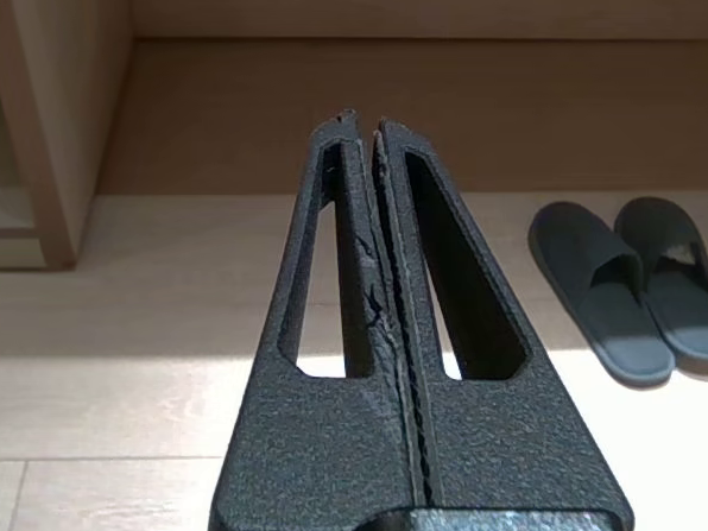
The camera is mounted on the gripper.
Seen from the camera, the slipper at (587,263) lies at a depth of 0.919 m.
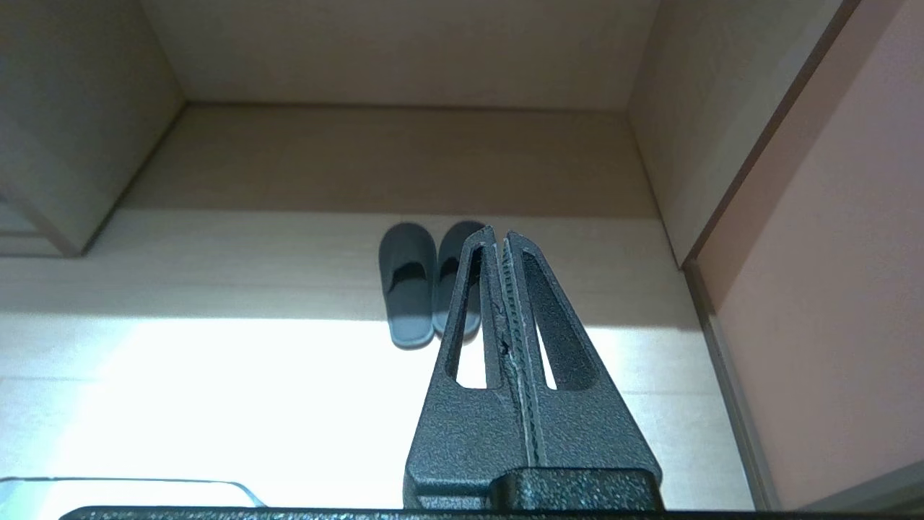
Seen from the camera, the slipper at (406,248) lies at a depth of 0.861 m.
